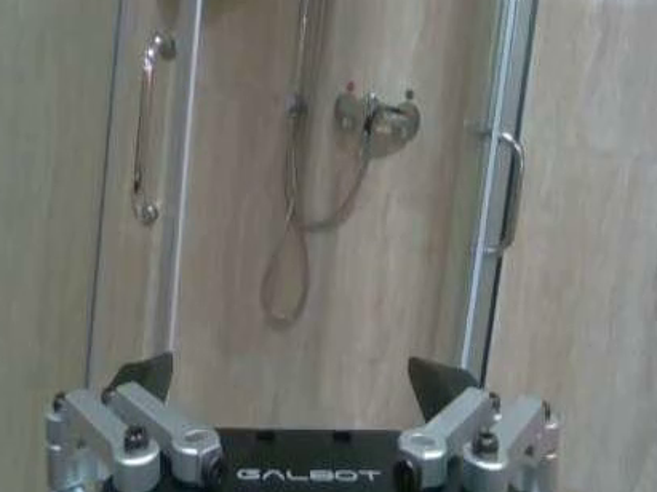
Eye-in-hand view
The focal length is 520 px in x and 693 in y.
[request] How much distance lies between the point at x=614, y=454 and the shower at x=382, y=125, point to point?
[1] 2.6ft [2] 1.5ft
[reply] [1] 2.6ft
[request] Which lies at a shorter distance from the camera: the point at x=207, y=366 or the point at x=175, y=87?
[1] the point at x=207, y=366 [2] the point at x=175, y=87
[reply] [2] the point at x=175, y=87
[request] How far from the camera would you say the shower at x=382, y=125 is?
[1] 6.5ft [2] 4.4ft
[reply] [2] 4.4ft
